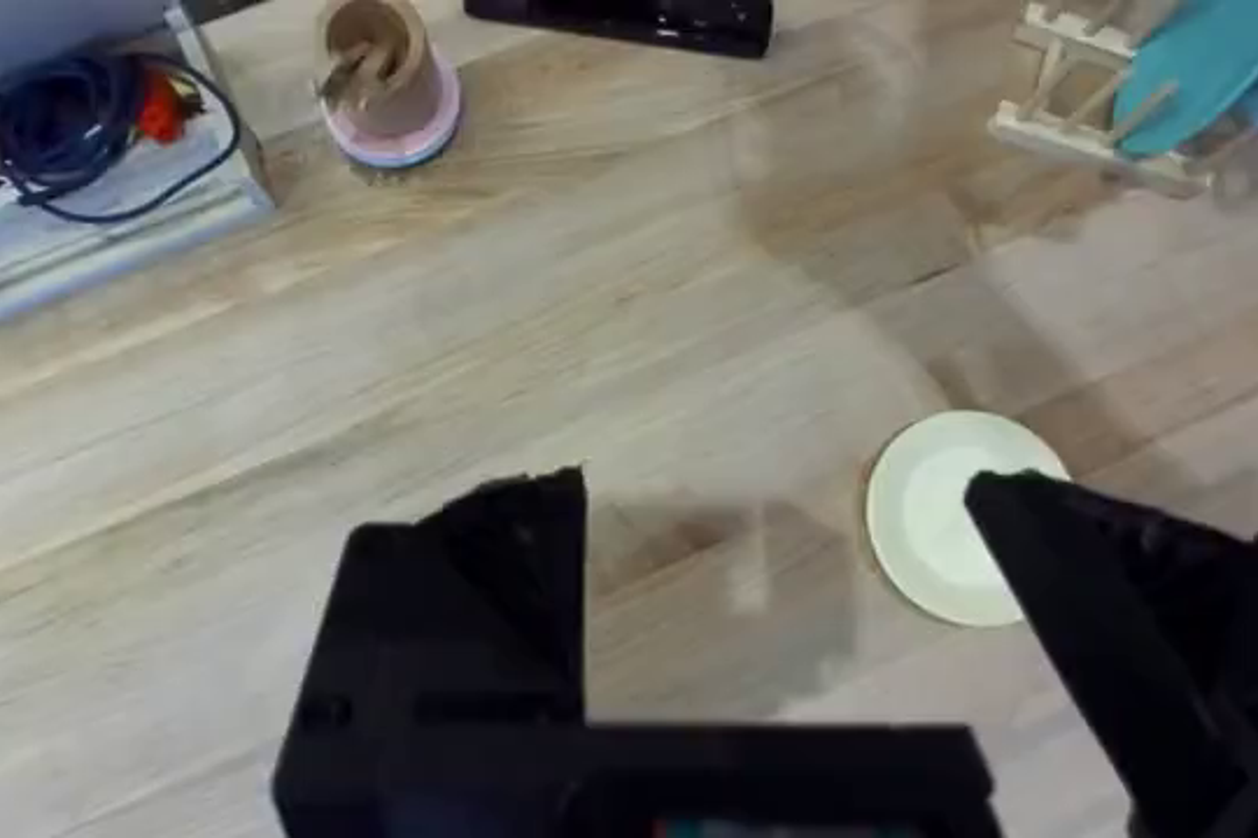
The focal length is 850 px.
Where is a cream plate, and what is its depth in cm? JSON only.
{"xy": [960, 443], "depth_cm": 46.3}
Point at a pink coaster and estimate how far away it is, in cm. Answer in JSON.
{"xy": [387, 152], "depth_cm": 48.2}
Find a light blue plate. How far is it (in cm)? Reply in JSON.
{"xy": [1210, 54], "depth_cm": 45.0}
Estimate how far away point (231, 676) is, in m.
0.44
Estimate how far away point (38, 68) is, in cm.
45.6
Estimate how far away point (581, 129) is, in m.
0.51
